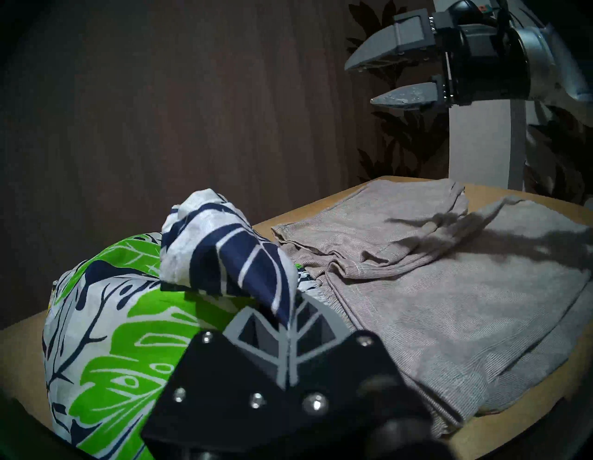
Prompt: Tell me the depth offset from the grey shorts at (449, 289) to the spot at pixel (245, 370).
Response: approx. -14.6 cm

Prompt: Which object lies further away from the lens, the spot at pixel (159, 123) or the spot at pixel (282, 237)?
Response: the spot at pixel (159, 123)

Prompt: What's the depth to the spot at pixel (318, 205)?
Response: approx. 56.6 cm

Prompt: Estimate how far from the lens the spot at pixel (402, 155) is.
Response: approx. 118.5 cm

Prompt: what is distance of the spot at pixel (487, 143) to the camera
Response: approx. 61.3 cm

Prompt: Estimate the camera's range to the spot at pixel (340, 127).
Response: approx. 124.4 cm

